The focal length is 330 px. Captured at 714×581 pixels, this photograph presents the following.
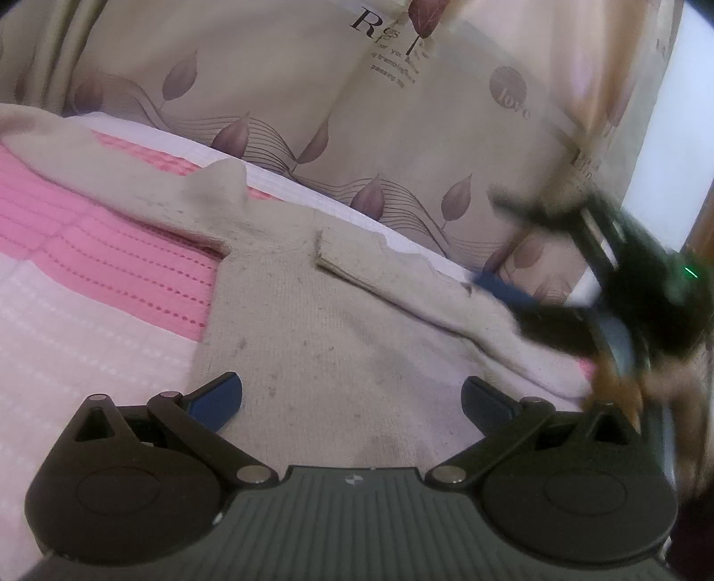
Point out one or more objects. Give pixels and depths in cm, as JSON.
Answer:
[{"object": "small beige knit sweater", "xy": [313, 321], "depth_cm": 22.5}]

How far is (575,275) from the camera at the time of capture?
0.648 meters

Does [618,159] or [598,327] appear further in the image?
[618,159]

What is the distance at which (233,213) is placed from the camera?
0.855 feet

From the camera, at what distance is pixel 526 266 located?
1.937 ft

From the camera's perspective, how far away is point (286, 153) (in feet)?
1.578

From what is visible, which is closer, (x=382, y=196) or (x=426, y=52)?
(x=426, y=52)

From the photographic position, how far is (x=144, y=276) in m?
0.177

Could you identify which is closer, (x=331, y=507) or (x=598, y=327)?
(x=331, y=507)

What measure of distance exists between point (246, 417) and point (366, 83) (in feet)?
1.461

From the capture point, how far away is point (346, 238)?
374mm

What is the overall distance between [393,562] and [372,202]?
0.537 m

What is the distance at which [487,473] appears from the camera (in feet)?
0.191

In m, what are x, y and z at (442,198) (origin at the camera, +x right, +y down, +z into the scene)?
(0.156, -0.168, 0.545)

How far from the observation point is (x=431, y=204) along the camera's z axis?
1.805ft

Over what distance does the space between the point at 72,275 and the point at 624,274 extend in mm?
329

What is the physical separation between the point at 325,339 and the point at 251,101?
0.412 metres

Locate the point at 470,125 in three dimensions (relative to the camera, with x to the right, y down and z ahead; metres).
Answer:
(0.196, -0.280, 0.474)
